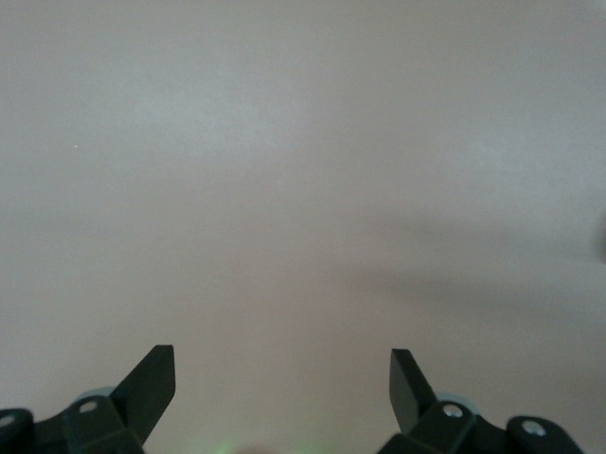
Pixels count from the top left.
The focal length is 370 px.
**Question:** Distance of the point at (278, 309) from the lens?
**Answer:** approx. 64.2cm

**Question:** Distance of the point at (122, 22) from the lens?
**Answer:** approx. 57.5cm

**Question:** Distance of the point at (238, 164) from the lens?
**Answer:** approx. 60.4cm

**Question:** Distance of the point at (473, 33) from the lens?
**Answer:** approx. 55.0cm

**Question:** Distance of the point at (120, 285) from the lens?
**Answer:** approx. 65.1cm

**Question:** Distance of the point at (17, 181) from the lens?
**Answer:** approx. 62.8cm

